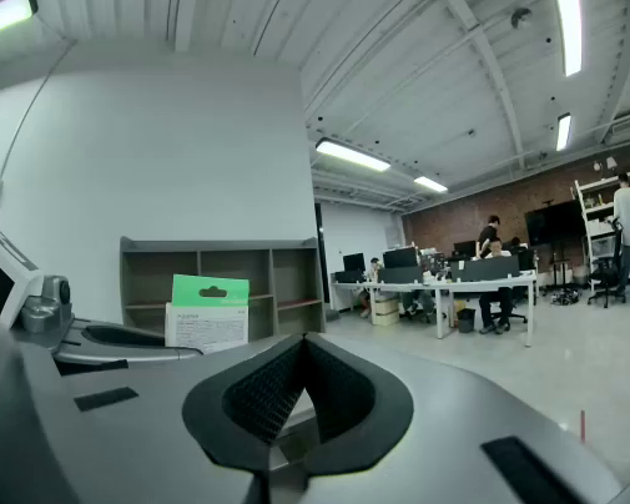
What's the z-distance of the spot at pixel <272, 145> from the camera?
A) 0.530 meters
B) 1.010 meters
B

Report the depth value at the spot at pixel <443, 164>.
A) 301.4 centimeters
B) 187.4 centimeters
A

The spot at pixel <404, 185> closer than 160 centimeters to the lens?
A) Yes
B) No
B

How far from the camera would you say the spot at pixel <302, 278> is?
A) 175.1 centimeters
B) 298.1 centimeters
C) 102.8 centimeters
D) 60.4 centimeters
C

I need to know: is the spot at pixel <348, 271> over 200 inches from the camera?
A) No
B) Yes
A

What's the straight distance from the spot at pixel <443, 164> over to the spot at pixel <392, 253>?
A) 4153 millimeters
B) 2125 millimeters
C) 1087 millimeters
B

